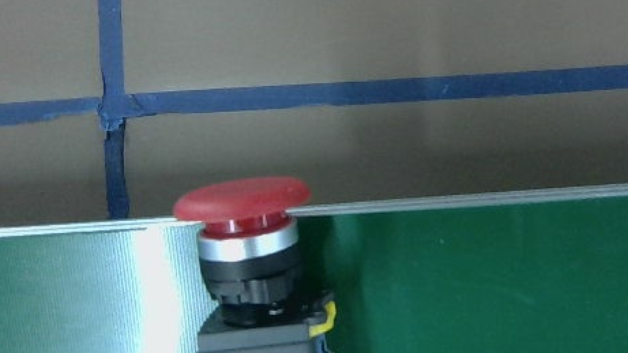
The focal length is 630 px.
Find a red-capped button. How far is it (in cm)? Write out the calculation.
Position in the image: (248, 206)
Opposite edges: (175, 213), (303, 202)
Apparent size = √((303 - 175)² + (213 - 202)²) = 128 px
Physical size ≈ 4.1 cm
Distance from the camera = focal length · physical size / apparent size = 630 · 4.1 / 128 = 20.2 cm
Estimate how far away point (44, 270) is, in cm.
20.9
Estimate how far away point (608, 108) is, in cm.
27.1
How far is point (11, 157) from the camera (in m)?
0.28
